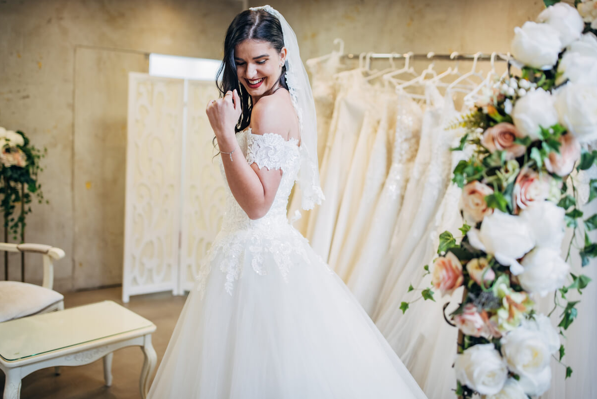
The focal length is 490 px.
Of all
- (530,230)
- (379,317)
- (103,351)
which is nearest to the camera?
(530,230)

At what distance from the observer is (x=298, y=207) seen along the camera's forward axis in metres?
3.14

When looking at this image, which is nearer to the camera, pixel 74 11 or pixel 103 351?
pixel 103 351

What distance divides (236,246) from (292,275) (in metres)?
0.21

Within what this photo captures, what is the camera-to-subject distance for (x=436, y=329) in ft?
7.72

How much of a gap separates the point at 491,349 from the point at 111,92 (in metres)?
4.14

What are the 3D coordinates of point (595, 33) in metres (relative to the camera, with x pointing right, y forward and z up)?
(0.70, 1.15, 0.39)

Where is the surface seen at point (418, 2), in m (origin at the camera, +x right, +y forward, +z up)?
(0.84, 3.43, 1.39)

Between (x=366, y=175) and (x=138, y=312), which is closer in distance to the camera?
(x=366, y=175)

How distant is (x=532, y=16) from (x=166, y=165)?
3003mm

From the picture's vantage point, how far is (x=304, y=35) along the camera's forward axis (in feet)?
14.1

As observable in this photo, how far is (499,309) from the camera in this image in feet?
3.37

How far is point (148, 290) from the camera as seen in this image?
4.29 m

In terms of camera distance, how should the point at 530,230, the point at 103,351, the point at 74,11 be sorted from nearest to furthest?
1. the point at 530,230
2. the point at 103,351
3. the point at 74,11

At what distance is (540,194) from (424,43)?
2.66 metres

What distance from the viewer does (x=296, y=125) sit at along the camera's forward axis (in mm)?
1640

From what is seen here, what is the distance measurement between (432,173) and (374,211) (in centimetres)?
45

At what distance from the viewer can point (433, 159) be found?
2711mm

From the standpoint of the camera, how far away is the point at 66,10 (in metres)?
4.11

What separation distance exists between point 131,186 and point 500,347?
11.8 feet

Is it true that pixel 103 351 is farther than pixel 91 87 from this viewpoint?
No

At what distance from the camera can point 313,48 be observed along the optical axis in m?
4.25

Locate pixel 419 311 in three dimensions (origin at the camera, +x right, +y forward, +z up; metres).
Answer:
(0.61, 2.49, -0.56)
